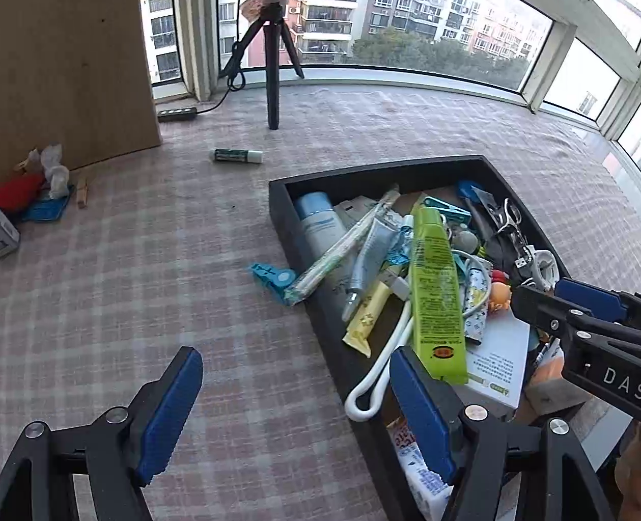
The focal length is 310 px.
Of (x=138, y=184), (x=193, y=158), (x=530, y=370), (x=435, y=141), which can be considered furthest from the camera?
(x=435, y=141)

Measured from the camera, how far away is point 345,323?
9.81 inches

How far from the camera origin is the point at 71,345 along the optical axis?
22.7cm

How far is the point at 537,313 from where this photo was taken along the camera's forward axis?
13.2 centimetres

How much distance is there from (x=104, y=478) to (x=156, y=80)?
1.954 feet

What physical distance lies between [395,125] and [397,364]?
470 mm

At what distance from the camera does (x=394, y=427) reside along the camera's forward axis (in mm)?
230

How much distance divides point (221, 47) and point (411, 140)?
0.36 meters

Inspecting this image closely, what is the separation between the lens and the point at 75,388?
0.678 ft

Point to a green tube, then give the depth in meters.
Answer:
[434, 298], 0.234 meters

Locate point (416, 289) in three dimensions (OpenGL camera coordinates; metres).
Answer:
(0.076, -0.023, -0.238)

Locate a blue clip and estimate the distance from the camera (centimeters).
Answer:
(271, 275), 27.9 centimeters

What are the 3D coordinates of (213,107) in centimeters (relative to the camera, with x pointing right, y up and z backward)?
(-17.2, 25.3, -44.8)

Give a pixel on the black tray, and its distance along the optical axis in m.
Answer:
(286, 227), 0.283 m

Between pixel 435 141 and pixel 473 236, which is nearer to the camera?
pixel 473 236

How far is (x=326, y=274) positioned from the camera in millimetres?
253

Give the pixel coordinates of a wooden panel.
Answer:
(22,49)

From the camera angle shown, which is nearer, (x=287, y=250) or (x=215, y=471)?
(x=215, y=471)

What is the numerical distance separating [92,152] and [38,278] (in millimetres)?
199

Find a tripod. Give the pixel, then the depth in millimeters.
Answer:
[274, 74], 380 millimeters

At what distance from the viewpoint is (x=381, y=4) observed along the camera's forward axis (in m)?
0.44

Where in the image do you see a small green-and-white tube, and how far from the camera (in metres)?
[238,156], 0.371 metres

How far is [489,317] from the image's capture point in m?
0.25
